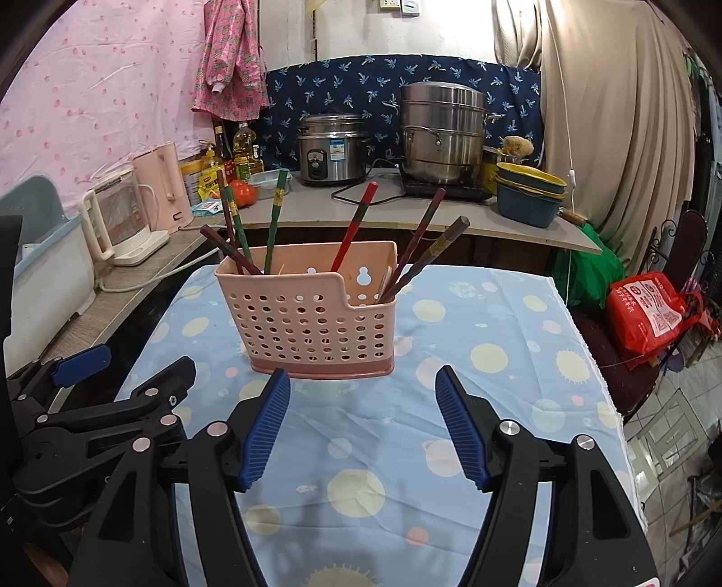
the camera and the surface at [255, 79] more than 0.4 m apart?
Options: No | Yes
Yes

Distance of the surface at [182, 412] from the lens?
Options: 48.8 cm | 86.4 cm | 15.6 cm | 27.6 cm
27.6 cm

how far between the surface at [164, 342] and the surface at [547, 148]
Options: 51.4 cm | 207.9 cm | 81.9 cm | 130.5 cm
130.5 cm

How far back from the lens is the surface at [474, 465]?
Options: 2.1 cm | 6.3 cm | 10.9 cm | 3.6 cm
6.3 cm

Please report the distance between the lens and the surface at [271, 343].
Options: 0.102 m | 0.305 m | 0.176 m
0.305 m

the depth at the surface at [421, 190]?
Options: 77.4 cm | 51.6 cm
77.4 cm

